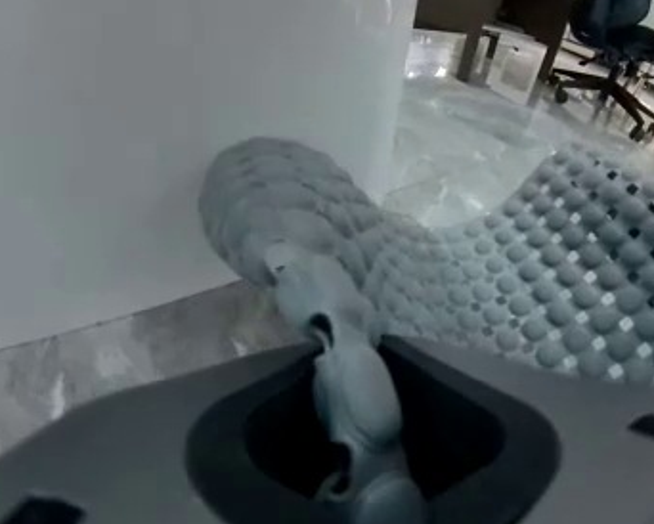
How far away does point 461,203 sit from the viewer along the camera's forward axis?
1.462ft

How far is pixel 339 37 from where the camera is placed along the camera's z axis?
196mm

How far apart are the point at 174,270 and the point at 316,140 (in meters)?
0.199

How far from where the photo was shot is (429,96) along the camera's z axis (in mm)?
766

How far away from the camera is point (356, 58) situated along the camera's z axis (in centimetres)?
21.5

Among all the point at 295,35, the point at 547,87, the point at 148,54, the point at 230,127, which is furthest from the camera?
the point at 547,87

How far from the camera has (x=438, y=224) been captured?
0.415 metres

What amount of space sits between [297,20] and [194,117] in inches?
4.39

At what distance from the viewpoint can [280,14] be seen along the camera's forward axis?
0.552 ft

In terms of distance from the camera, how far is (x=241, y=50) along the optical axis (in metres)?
0.178

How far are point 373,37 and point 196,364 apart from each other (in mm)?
358

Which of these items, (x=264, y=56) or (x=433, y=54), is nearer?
(x=264, y=56)

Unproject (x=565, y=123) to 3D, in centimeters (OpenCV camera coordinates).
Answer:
(83.7, -45.7, 73.1)

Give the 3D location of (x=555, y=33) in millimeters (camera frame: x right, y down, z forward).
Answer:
(1167, -1134, 901)

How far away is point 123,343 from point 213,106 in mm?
266

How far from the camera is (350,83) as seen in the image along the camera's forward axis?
0.759 ft

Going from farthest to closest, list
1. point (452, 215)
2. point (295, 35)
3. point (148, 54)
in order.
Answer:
point (452, 215) > point (295, 35) > point (148, 54)

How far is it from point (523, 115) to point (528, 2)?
39.50 inches

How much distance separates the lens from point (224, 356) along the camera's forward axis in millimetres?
294

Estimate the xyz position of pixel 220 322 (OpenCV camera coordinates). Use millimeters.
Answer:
(-115, 67, 317)

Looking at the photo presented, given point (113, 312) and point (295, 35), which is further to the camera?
point (113, 312)

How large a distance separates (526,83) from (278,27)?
4.873 ft

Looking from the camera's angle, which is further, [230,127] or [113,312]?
[113,312]
